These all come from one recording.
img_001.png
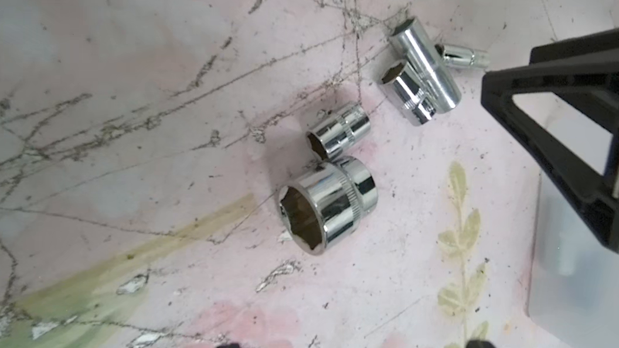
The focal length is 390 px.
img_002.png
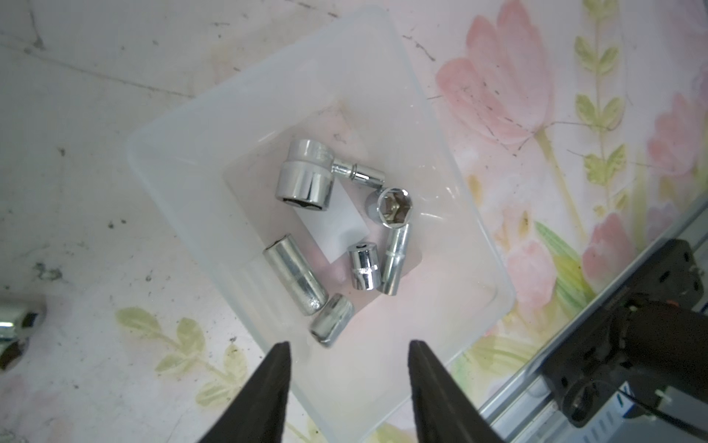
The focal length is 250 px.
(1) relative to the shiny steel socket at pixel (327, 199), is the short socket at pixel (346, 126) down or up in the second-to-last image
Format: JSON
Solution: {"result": "up"}
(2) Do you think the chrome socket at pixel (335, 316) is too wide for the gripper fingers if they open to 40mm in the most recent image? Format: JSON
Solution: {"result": false}
